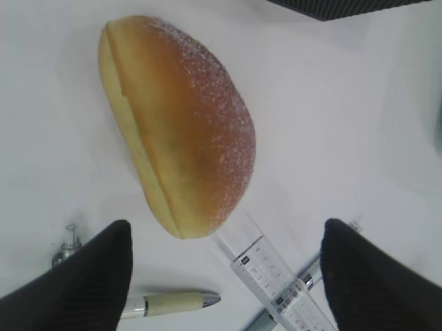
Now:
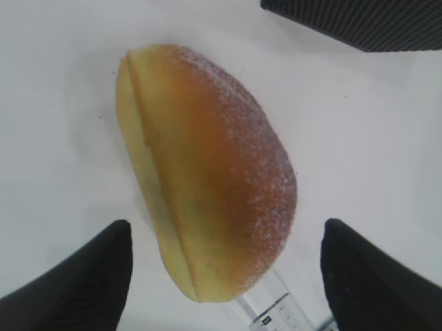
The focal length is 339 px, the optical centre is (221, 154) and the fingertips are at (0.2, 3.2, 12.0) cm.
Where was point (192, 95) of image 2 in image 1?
[159, 52]
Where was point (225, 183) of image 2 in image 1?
[190, 124]
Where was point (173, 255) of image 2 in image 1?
[153, 191]
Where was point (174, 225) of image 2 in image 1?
[151, 162]
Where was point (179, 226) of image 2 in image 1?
[156, 163]
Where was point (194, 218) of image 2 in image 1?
[167, 155]
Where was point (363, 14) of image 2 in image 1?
out of view
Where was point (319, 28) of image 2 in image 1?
[276, 1]
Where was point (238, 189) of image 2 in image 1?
[202, 129]
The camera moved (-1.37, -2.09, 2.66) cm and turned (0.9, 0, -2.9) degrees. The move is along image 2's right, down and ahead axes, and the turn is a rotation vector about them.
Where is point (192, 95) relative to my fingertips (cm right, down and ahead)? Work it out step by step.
Match in image 1: (159, 52)
Lens distortion: small
With the camera's turn undone = (159, 52) rotated by (-0.9, 0, 2.9) degrees = (164, 55)
Shift in y = 55 - 95 = -40 px
Pixels from centre = 55 - 154 = -99 px
Depth = (focal length * move down - pixels from centre * move ahead) / shift = (339 * (-2.09) - (-99) * 2.66) / (-40) = (-708.51 - (-263.34)) / (-40) = -445.17 / (-40) = 11.1 cm
Right of the camera = (x - centre x) * depth / focal length = (192 - 221) * 11.1 / 339 = -0.9 cm
Down from the camera = (y - centre y) * depth / focal length = (95 - 154) * 11.1 / 339 = -1.9 cm
Offset = (right, down, depth) - fingertips = (-0.9, -1.9, 11.1) - (0.2, 3.2, 12.0) = (-1.1, -5.1, -0.9) cm
Is that point where the fingertips would close? no
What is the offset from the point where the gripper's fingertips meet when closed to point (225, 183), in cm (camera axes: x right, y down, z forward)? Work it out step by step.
Match in image 1: (190, 124)
Lens distortion: small
With the camera's turn undone = (190, 124) rotated by (-0.9, 0, 2.9) degrees = (191, 128)
Shift in y = 128 - 183 = -55 px
Pixels from centre = 128 - 154 = -26 px
Depth = (focal length * move down - pixels from centre * move ahead) / shift = (339 * (-2.09) - (-26) * 2.66) / (-55) = (-708.51 - (-69.16)) / (-55) = -639.35 / (-55) = 11.6 cm
Right of the camera = (x - centre x) * depth / focal length = (225 - 221) * 11.6 / 339 = 0.1 cm
Down from the camera = (y - centre y) * depth / focal length = (183 - 154) * 11.6 / 339 = 1.0 cm
Offset = (right, down, depth) - fingertips = (0.1, 1.0, 11.6) - (0.2, 3.2, 12.0) = (-0.1, -2.2, -0.4) cm
Is that point where the fingertips would close? no
